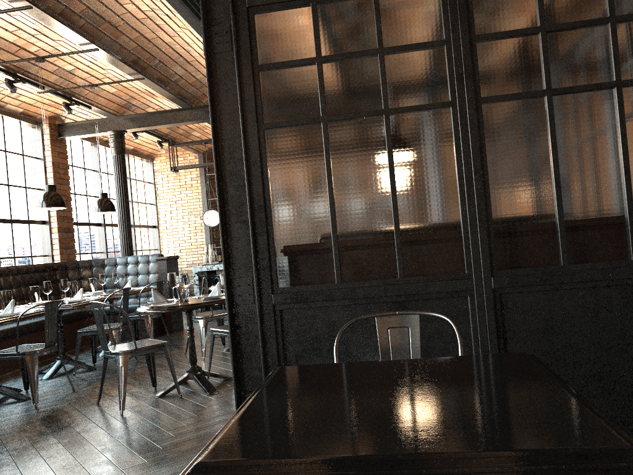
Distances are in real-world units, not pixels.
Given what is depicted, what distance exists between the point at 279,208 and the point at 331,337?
27.7 inches

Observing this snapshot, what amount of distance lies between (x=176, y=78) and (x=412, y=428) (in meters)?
7.35

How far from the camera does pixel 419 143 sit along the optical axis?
2.69 metres

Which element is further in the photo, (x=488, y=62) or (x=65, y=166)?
(x=65, y=166)

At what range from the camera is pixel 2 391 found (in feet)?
15.8

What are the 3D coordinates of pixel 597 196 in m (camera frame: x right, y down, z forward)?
(1.32, -0.19, 2.58)

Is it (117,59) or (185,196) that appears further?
(185,196)

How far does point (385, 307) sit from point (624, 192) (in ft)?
4.07

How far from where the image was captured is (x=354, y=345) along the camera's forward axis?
2.74m

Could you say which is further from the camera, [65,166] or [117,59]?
[65,166]

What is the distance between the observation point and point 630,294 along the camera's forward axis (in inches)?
101

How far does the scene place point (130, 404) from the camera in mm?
4371

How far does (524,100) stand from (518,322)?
41.8 inches

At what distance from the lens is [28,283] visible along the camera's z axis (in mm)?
7447

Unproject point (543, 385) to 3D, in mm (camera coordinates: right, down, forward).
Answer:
(552, 359, 1331)

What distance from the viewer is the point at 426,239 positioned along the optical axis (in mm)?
2688

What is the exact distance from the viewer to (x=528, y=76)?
2619mm

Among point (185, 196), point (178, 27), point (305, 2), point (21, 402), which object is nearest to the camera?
point (305, 2)

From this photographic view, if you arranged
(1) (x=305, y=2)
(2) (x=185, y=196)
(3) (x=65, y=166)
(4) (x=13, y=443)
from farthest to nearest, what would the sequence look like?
(2) (x=185, y=196), (3) (x=65, y=166), (4) (x=13, y=443), (1) (x=305, y=2)

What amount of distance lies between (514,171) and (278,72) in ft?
4.16

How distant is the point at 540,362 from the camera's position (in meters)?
1.62

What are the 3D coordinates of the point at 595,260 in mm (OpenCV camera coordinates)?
(1313, 106, 2579)

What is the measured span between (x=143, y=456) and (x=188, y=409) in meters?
0.90
